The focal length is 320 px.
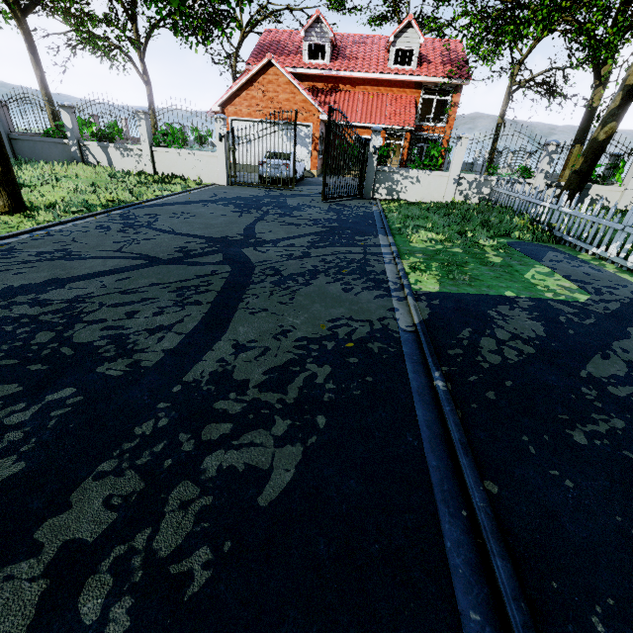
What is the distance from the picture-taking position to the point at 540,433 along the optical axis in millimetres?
2447

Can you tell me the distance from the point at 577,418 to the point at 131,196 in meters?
11.2

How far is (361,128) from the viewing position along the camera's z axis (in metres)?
22.1

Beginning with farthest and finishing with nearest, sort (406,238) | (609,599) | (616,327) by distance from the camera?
1. (406,238)
2. (616,327)
3. (609,599)

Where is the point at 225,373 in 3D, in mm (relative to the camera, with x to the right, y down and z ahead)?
(-821, 511, 2842)

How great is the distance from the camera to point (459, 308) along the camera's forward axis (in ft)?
14.3

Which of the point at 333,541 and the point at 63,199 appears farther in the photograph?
the point at 63,199

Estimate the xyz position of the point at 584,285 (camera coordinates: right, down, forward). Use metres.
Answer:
(4.44, -0.52, 5.26)

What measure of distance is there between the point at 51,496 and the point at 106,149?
1642 cm

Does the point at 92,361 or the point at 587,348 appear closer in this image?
the point at 92,361

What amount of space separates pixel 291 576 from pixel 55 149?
18977 mm

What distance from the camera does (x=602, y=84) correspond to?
16.0 m

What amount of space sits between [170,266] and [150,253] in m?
0.78

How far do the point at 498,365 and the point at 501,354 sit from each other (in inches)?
9.1

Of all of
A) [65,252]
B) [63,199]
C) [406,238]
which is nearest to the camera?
[65,252]

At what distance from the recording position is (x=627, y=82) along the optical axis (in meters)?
9.89

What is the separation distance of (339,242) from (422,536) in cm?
590

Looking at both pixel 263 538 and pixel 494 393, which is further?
pixel 494 393

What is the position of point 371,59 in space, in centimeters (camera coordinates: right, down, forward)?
(395, -1845, 2275)

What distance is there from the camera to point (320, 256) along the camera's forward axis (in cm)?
599

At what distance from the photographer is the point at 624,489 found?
2053 millimetres

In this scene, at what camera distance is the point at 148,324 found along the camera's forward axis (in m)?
3.45

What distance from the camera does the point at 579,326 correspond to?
396 cm
